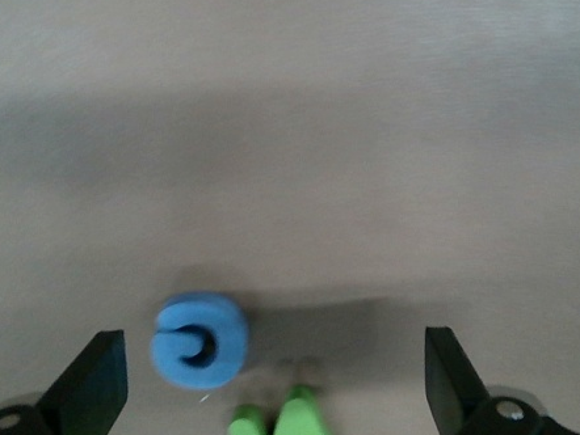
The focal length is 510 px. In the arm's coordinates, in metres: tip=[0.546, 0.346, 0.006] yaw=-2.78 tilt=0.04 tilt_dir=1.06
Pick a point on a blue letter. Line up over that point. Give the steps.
Blue letter: at (200, 338)
Spot straight below the gripper: (277, 322)
Error right in the image ≈ -0.024 m
Error up in the image ≈ -0.002 m
Image right, in the arm's axes = (cos(yaw), sin(yaw)) = (cos(-2.78), sin(-2.78)) = (-0.935, -0.354)
Image up, in the arm's axes = (-sin(yaw), cos(yaw)) = (0.354, -0.935)
Move = error right × image right + error up × image up = -0.024 × (-0.935, -0.354) + (-0.002) × (0.354, -0.935) = (0.022, 0.010) m
Target = tip + move = (0.546, 0.346) + (0.022, 0.010) = (0.568, 0.356) m
Distance to move = √(0.022² + 0.010²) = 0.024 m
Lined up to begin with (within 0.02 m)? 0.024 ≥ 0.02, so no
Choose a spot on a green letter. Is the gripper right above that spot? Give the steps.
Green letter: at (286, 433)
Spot straight below the gripper: (277, 322)
Error right in the image ≈ 0.003 m
Error up in the image ≈ -0.037 m
Image right, in the arm's axes = (cos(yaw), sin(yaw)) = (cos(-2.78), sin(-2.78)) = (-0.935, -0.354)
Image up, in the arm's axes = (-sin(yaw), cos(yaw)) = (0.354, -0.935)
Move = error right × image right + error up × image up = 0.003 × (-0.935, -0.354) + (-0.037) × (0.354, -0.935) = (-0.016, 0.034) m
Target = tip + move = (0.546, 0.346) + (-0.016, 0.034) = (0.530, 0.380) m
Distance to move = √((-0.016)² + 0.034²) = 0.038 m
Lined up (within 0.02 m)? 0.038 ≥ 0.02, so no
